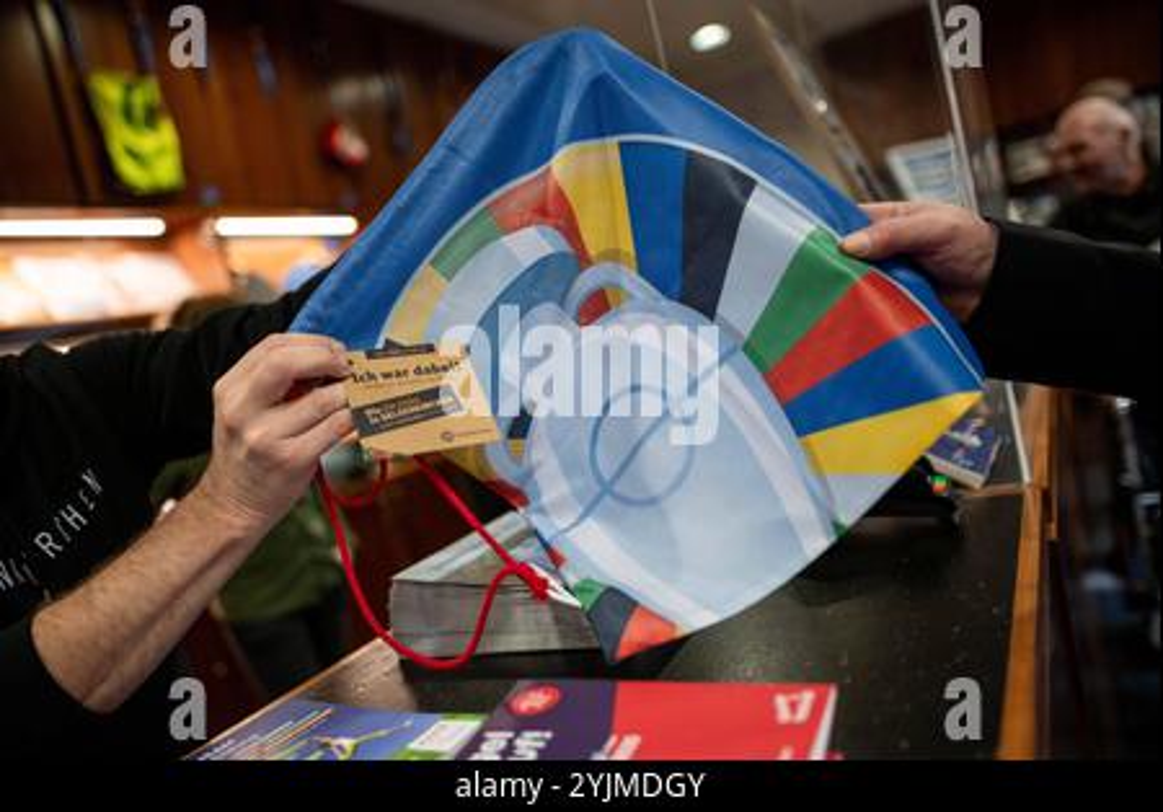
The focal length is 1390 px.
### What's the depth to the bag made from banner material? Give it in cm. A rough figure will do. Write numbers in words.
Eighty-seven centimetres

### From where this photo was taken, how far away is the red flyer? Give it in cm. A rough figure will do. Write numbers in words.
Seventy-nine centimetres

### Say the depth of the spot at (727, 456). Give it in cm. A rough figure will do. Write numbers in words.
Eighty-five centimetres

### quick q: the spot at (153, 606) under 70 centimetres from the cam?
Nope

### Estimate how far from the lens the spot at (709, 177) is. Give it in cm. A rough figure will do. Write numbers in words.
Eighty-five centimetres

